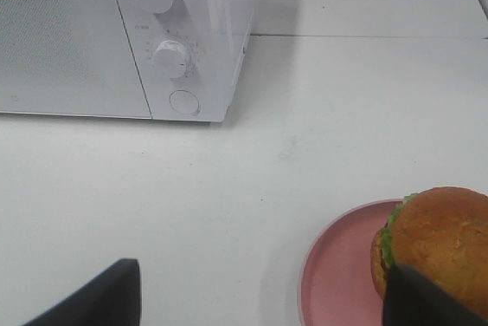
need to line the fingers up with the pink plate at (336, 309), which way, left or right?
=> right
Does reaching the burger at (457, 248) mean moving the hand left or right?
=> right
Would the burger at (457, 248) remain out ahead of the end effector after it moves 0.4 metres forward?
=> No
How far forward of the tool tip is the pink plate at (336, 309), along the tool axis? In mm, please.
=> 208
